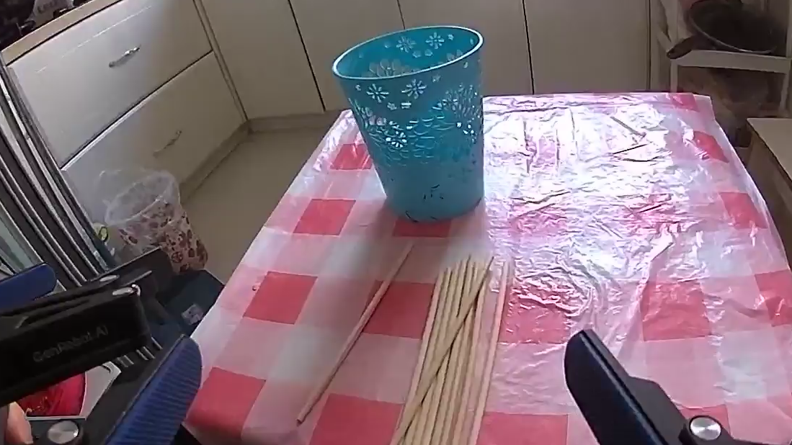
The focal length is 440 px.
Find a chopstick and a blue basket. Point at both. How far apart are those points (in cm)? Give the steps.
Chopstick: at (319, 390), depth ≈ 30.2 cm
Blue basket: at (411, 88), depth ≈ 33.2 cm
Difference in the image plane ≈ 23.5 cm
Depth difference = 33.2 - 30.2 = 3.0 cm
Distance = √(difference in the image plane² + depth difference²) = √(23.5² + 3.0²) = 23.7 cm
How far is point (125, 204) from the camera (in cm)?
107.5
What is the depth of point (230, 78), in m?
1.625
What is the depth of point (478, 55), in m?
0.347
